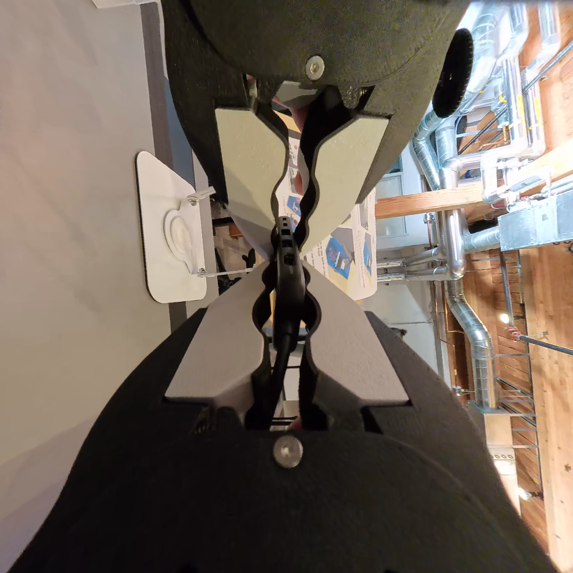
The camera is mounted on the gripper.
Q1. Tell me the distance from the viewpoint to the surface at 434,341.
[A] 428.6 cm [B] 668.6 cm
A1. A

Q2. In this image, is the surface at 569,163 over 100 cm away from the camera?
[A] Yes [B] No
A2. A

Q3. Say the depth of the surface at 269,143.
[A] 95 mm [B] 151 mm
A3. A

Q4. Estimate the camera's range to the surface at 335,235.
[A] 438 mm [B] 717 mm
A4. A

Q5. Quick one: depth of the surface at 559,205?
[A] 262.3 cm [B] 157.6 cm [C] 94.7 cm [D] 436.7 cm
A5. B

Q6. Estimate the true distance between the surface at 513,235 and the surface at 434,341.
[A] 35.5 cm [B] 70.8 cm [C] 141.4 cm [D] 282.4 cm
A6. D

